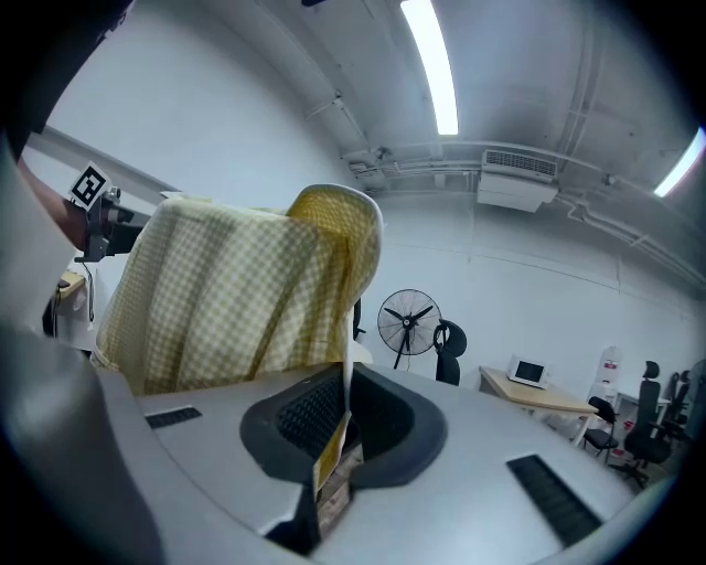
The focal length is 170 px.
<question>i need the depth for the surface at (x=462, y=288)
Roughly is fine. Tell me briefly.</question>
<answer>The surface at (x=462, y=288) appears at a camera distance of 195cm.</answer>
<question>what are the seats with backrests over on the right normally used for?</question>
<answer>They're for sitting on, usually while working at a desk.</answer>
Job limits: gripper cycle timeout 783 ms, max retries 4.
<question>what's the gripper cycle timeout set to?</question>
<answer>The gripper cycle timeout is 783 ms.</answer>
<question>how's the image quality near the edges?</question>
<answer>Distorted by the fisheye lens, with dark corners.</answer>
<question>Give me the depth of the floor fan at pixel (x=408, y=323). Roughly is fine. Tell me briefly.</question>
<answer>The camera sees the floor fan at pixel (x=408, y=323) at a depth of 188cm.</answer>
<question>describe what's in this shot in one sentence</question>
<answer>A wrist-style fisheye view shows a gripper with a yellow and white checkered cloth in a white-walled room with office chairs, a desk and a ceiling-mounted unit.</answer>
